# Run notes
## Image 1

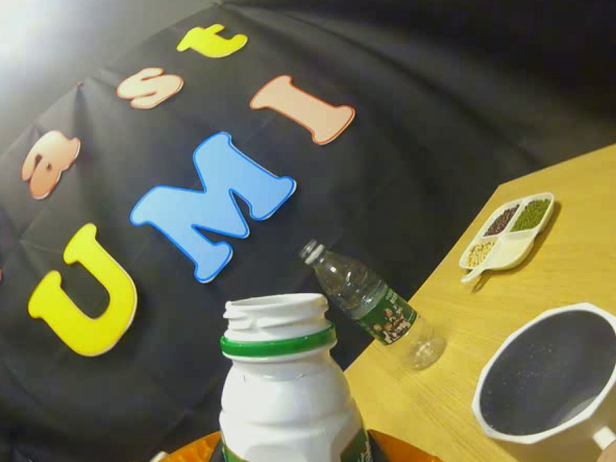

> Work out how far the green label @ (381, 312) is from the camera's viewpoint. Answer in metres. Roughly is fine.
0.36 m
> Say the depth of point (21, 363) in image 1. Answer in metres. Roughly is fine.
0.64 m
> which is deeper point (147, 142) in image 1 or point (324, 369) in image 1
point (147, 142) in image 1
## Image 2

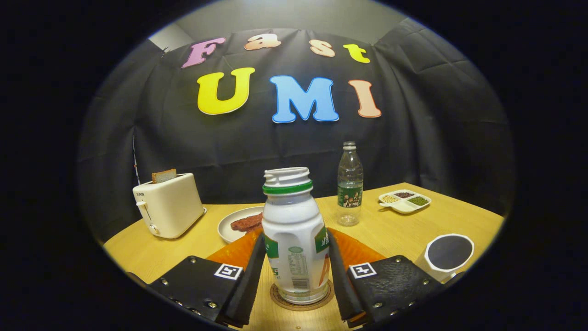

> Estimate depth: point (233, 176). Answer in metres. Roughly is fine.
0.64 m
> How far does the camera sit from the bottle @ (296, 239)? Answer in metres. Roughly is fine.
0.10 m
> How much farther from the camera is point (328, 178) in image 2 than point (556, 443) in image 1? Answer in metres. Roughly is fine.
0.65 m
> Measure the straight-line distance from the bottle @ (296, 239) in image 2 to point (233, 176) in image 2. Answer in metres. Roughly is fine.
0.62 m
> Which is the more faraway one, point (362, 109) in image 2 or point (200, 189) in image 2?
point (362, 109) in image 2
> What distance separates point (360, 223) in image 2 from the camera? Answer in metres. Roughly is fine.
0.34 m
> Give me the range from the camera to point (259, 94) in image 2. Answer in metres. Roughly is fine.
0.63 m
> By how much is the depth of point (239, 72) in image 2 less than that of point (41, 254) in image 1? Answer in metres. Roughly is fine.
0.17 m
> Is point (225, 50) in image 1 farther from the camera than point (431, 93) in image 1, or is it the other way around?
point (225, 50) in image 1
